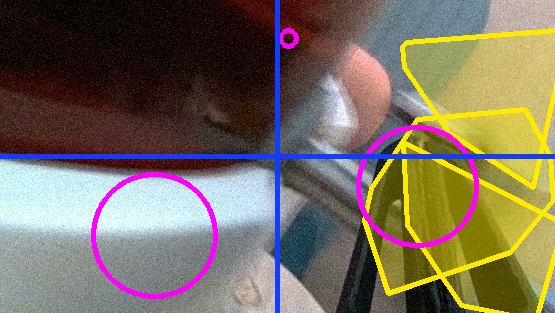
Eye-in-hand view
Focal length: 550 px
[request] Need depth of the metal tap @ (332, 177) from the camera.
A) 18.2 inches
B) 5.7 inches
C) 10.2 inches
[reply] B) 5.7 inches
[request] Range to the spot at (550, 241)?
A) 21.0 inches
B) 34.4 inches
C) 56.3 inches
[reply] B) 34.4 inches
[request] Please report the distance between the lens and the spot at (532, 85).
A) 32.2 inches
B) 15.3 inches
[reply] A) 32.2 inches
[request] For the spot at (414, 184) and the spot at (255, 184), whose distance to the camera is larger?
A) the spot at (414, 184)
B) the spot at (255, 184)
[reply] B) the spot at (255, 184)
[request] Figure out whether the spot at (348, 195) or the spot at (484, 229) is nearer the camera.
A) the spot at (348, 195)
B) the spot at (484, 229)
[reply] B) the spot at (484, 229)
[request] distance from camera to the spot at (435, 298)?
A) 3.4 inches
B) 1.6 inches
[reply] A) 3.4 inches
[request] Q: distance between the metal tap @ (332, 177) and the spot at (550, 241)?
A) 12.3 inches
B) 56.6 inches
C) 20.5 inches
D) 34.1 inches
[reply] D) 34.1 inches
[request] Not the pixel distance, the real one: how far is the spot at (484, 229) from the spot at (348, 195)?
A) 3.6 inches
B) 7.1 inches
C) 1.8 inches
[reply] C) 1.8 inches
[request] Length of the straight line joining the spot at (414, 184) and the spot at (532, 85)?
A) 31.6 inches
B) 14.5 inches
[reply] A) 31.6 inches
